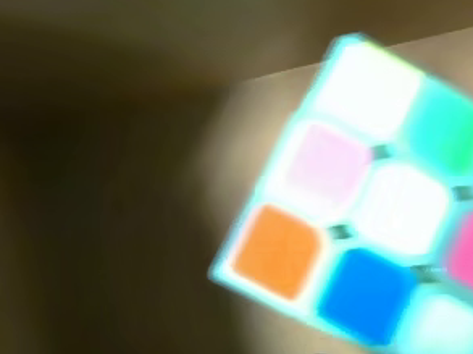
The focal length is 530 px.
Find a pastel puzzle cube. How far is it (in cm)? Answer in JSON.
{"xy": [388, 235], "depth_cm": 10.3}
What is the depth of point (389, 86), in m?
0.11
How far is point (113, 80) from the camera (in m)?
0.13
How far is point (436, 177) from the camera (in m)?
0.11
